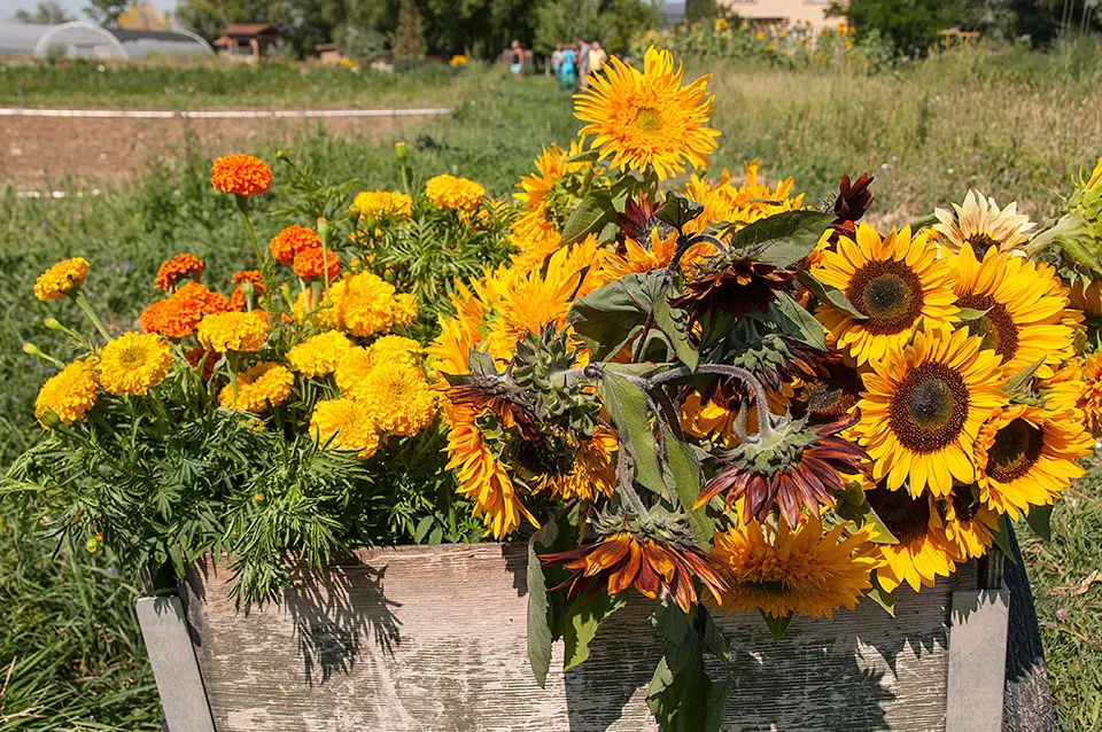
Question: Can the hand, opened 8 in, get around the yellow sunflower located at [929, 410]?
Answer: Yes.

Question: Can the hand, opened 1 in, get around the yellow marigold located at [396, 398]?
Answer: No.

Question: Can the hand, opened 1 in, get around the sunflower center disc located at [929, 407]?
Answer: No.

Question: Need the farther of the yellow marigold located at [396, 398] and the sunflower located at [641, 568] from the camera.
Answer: The yellow marigold is the more distant one.

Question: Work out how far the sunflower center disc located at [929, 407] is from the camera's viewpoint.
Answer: Estimated at 29.3 in.

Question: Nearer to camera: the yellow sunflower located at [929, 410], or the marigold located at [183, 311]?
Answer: The yellow sunflower is closest.

